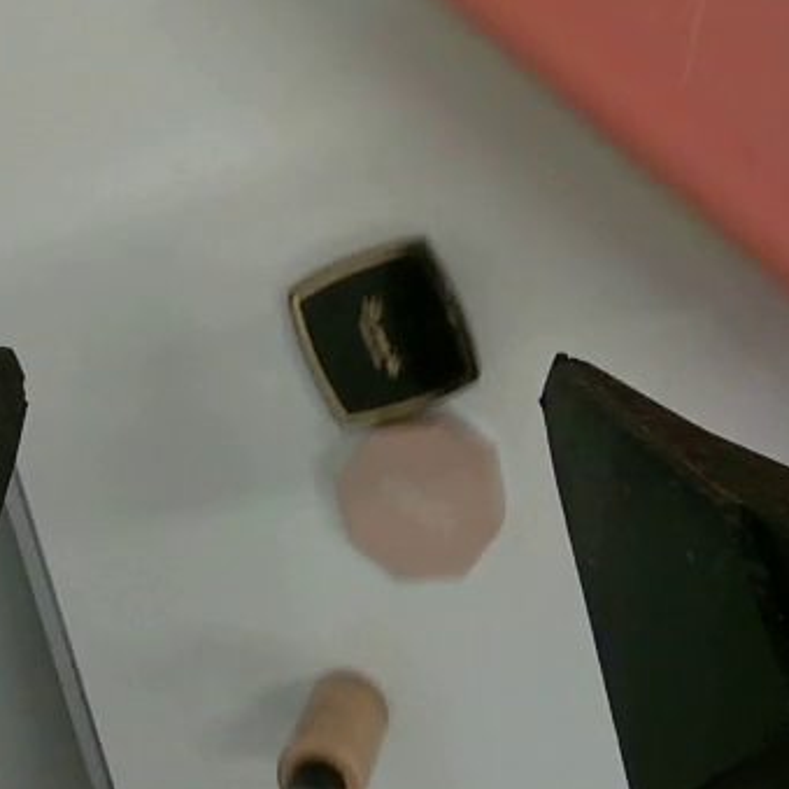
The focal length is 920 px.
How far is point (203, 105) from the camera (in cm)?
39.6
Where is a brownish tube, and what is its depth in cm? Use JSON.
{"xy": [343, 724], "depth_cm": 37.4}
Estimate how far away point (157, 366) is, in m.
0.417
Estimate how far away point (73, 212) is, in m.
0.419
